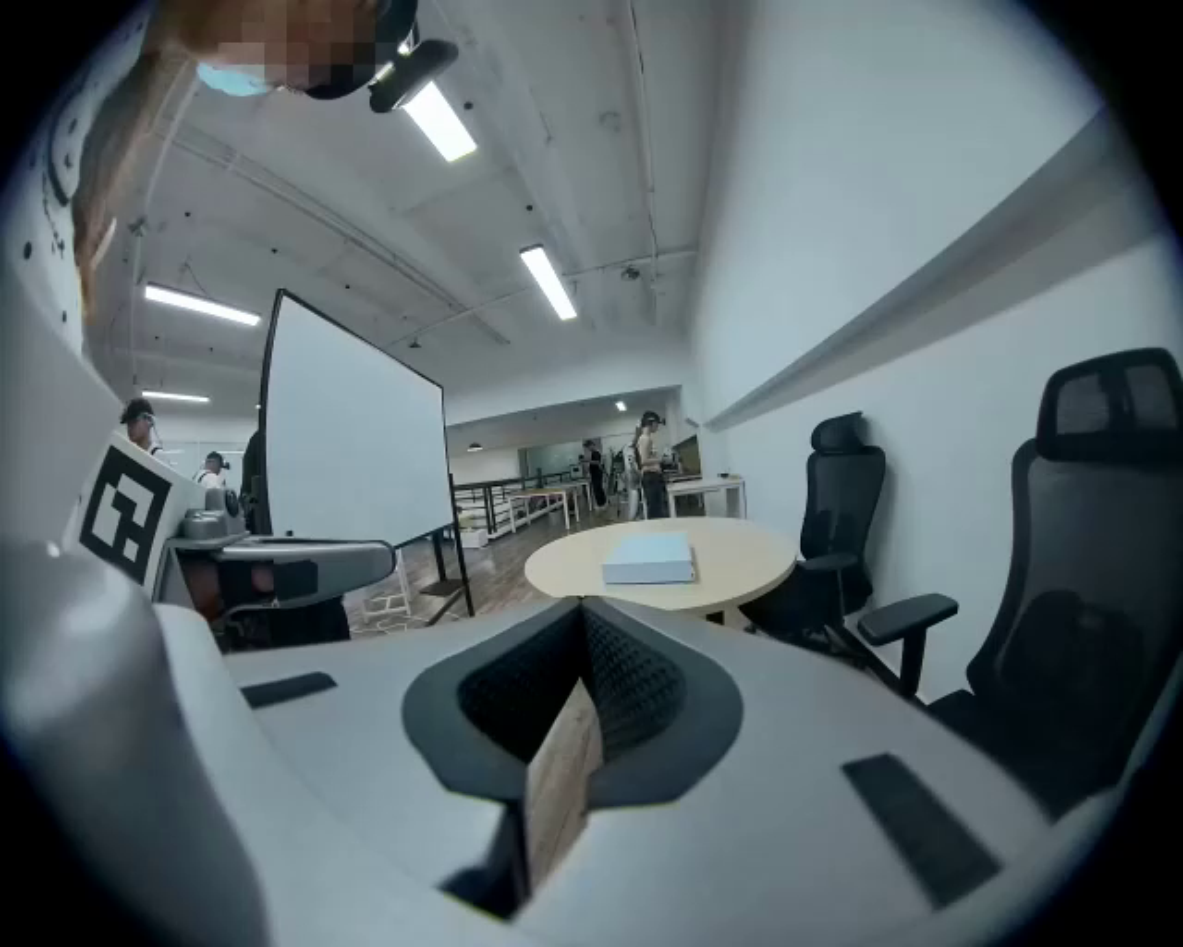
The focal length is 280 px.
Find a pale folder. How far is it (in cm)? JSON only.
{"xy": [642, 561], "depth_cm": 69.9}
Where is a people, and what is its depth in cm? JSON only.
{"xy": [647, 448], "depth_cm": 293.9}
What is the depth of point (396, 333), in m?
3.911
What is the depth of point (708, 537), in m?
1.024
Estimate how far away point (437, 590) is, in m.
2.430
